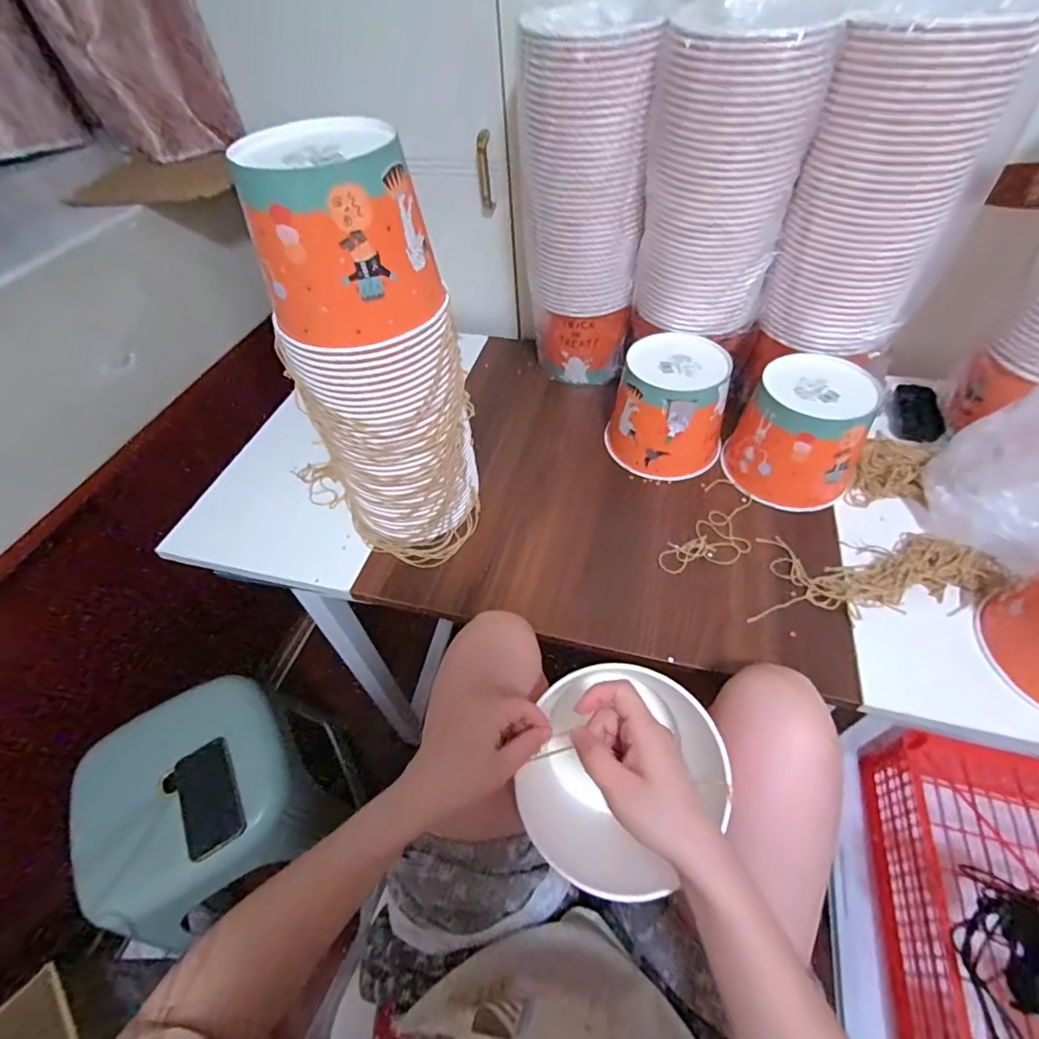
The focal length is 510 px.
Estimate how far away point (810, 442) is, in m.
0.578
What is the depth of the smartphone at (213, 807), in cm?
74.0
